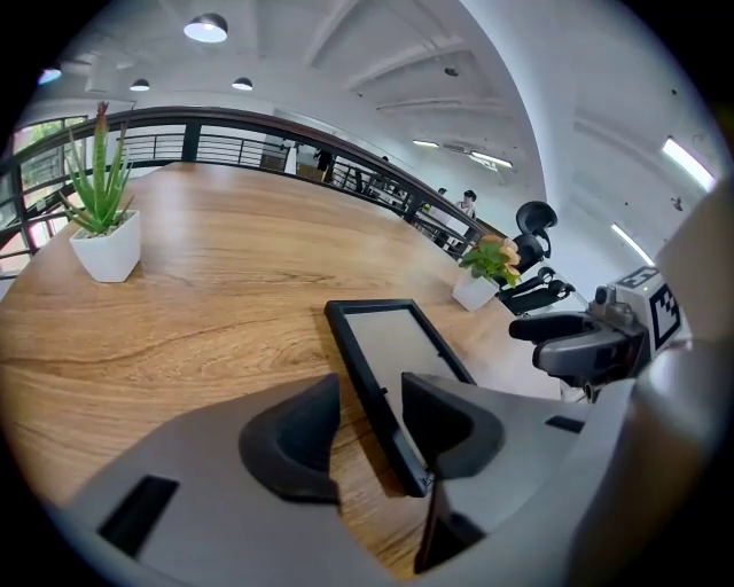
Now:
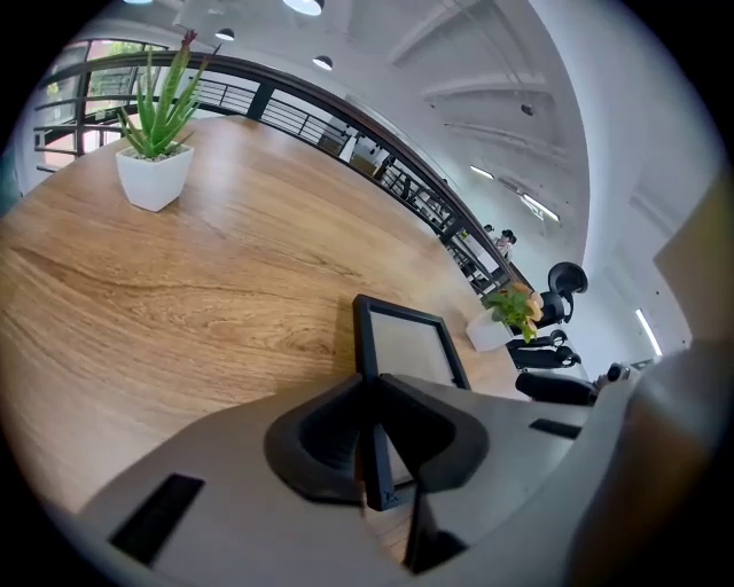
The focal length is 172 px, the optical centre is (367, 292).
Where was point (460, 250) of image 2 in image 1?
[428, 223]
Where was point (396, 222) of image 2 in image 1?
[356, 217]
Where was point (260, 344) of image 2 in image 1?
[255, 371]
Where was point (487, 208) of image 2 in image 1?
[441, 175]
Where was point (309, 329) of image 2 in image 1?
[296, 343]
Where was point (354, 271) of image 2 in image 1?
[326, 275]
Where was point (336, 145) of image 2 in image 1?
[278, 160]
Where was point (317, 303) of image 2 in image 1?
[297, 316]
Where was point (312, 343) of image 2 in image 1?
[304, 354]
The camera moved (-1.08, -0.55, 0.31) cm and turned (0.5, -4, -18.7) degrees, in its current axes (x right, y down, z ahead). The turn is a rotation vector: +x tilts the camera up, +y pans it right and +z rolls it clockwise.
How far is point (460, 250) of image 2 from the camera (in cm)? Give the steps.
Same point in image 1: (428, 223)
Lens distortion: too large to triangulate
Depth by eye ≈ 119.8 cm
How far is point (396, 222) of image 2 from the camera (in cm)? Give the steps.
Same point in image 1: (356, 217)
Lens distortion: small
With the camera's turn undone = (356, 217) rotated by (-0.5, 4, 18.7) degrees = (392, 221)
Disparity in x = 392 − 396 = -4 px, too small to triangulate
Depth by eye ≈ 45.6 cm
